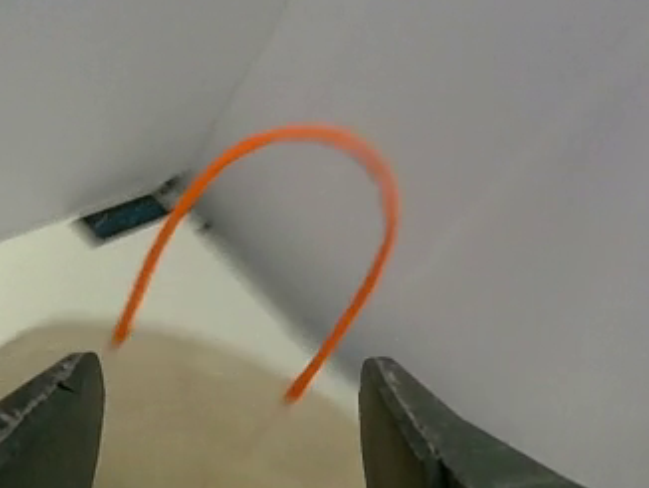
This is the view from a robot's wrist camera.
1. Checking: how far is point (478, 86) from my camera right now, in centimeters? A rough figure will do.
Roughly 65 centimeters.
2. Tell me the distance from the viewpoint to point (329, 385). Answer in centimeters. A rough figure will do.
That's 70 centimeters.
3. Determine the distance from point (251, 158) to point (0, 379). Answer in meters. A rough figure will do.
Around 0.54 meters, point to point.
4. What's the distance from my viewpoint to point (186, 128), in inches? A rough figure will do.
Roughly 29 inches from the viewpoint.
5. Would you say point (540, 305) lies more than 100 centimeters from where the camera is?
no
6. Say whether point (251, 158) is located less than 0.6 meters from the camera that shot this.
no
